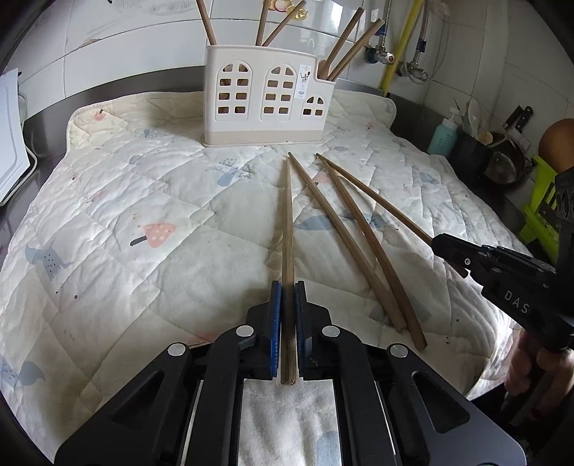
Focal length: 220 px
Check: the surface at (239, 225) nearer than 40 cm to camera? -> Yes
